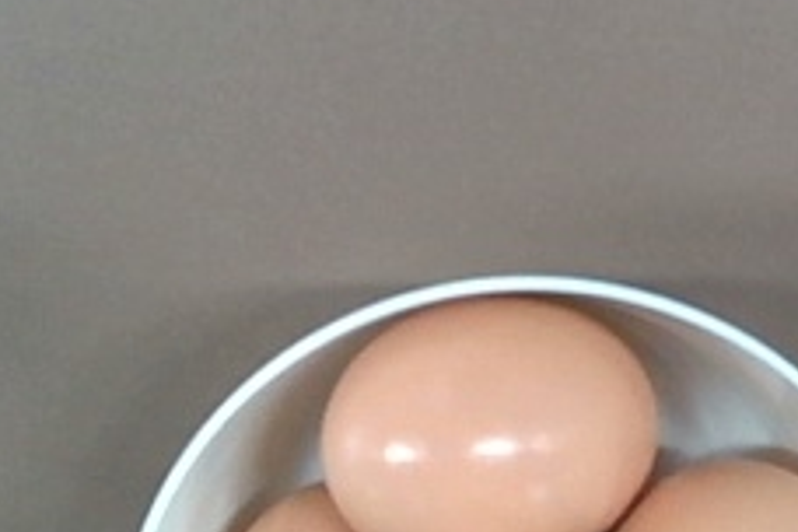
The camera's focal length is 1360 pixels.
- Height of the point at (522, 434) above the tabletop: 4.5 centimetres
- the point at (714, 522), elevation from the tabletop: 3.8 centimetres
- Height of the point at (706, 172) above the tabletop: 0.0 centimetres
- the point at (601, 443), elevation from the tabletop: 4.0 centimetres
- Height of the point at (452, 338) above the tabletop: 4.1 centimetres
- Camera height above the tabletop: 22.9 centimetres
